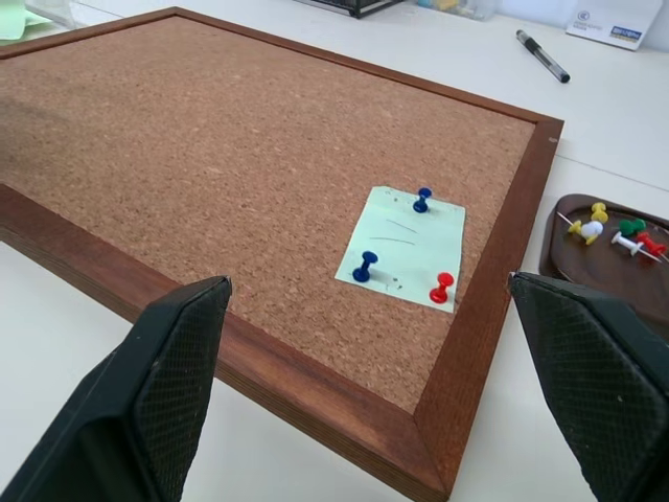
(1) i need the depth for the tray located at column 570, row 267
Report lengths in centimeters. Use a full sentence.
Solution: In camera coordinates, the tray located at column 570, row 267 has a depth of 19.1 centimeters.
(2) The green note located at column 406, row 243 — depth (centimeters)? Use a full sentence.
Solution: In camera coordinates, the green note located at column 406, row 243 has a depth of 18.9 centimeters.
(3) Which is closer: the point at column 176, row 460, the point at column 279, row 86? Use a full sentence.
Solution: In the comparison between the point at column 176, row 460 and the point at column 279, row 86, the closer to the camera is the point at column 176, row 460.
(4) Measure how far the pushpins located at column 423, row 199 and the tray located at column 570, row 267 are from each other. Report lengths in centimeters. Use a full sentence.
Solution: Taking depth into account, the pushpins located at column 423, row 199 and the tray located at column 570, row 267 are 7.5 centimeters apart.
(5) The pushpins located at column 423, row 199 vs the point at column 305, row 273: how much deeper into the scene is the first (centimeters)? Use a full sentence.
Solution: The distance from the camera to the pushpins located at column 423, row 199 minus the distance to the point at column 305, row 273 comes out to 3.1 centimeters.
(6) How much distance separates the camera from the point at column 431, row 230 (centimeters)? Use a full sentence.
Solution: Relative to the camera, the point at column 431, row 230 sits at a depth of 19.8 centimeters.
(7) Find the depth of the point at column 526, row 196. Report lengths in centimeters. Use a full sentence.
Solution: From where the picture was taken, the point at column 526, row 196 is about 22.6 centimeters away.
(8) The green note located at column 406, row 243 is how far from the point at column 490, row 244 (centimeters)? Use a full sentence.
Solution: The distance of the point at column 490, row 244 from the green note located at column 406, row 243 is about 4.2 centimeters.
